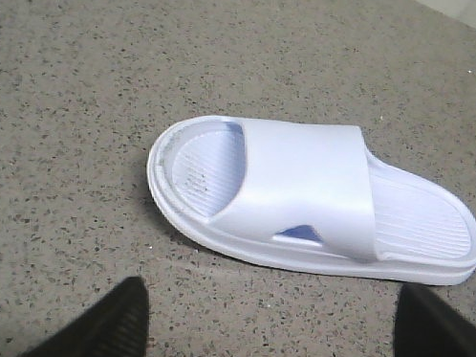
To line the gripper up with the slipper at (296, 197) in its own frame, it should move 1.3 centimeters right and 2.8 centimeters down.
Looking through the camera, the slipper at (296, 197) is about 25.9 centimeters away.
